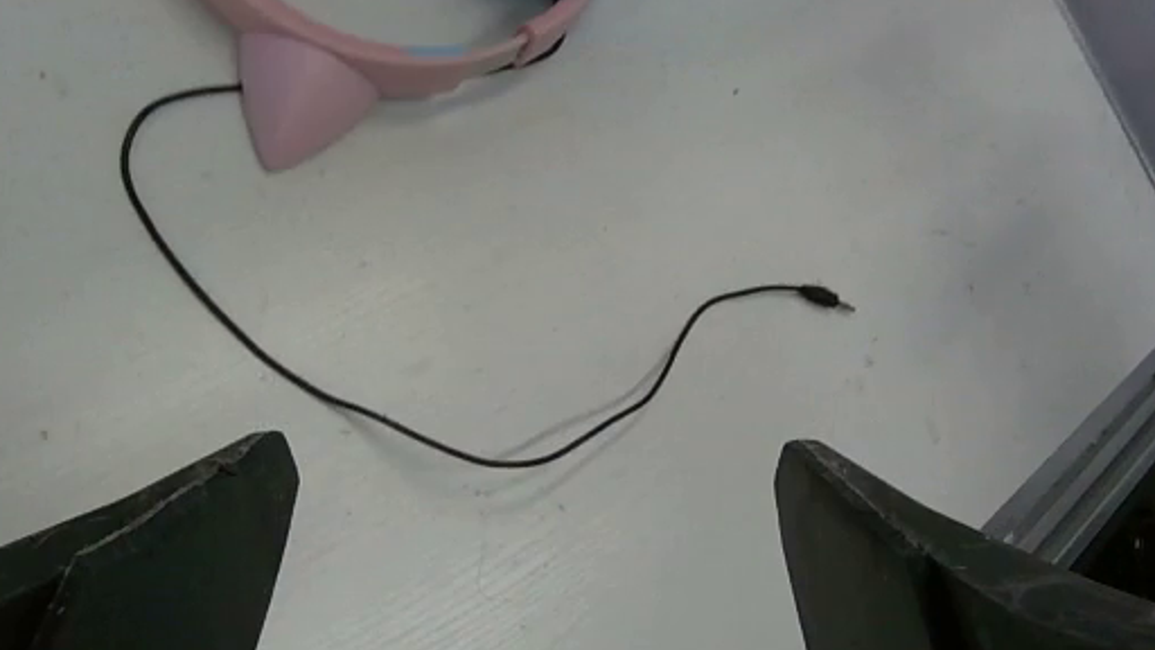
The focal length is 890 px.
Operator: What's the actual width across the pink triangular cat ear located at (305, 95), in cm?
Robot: 4.9
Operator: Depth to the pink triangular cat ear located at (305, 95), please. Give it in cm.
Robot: 32.4
